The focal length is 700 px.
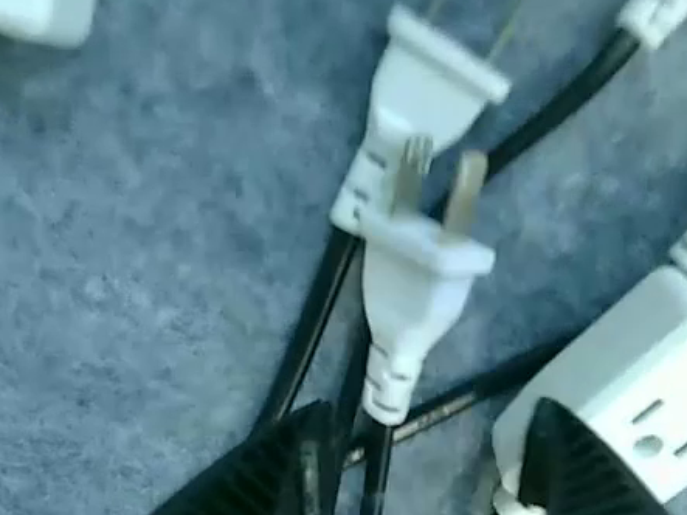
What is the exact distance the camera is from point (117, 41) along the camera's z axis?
0.131 m

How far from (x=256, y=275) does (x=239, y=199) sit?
0.60 inches

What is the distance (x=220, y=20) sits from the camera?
13.0cm

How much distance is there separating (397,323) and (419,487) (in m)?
0.046

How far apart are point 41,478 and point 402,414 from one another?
0.257 ft

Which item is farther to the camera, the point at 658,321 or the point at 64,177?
the point at 64,177

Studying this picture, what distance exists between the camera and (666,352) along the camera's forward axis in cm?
11.0

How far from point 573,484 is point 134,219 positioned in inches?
3.64

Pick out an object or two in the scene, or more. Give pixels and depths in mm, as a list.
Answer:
- white outlet socket (659,382): 112 mm

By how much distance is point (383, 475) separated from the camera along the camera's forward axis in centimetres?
14.6

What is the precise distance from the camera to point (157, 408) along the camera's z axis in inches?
5.78

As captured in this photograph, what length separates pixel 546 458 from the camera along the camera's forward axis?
0.104 metres

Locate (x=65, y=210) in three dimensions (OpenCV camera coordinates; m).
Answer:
(-0.053, -0.009, 0.138)

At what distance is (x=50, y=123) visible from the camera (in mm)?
134

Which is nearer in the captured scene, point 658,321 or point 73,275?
point 658,321

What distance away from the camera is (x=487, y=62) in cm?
12.9

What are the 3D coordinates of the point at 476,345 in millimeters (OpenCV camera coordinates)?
(27, 18, 142)
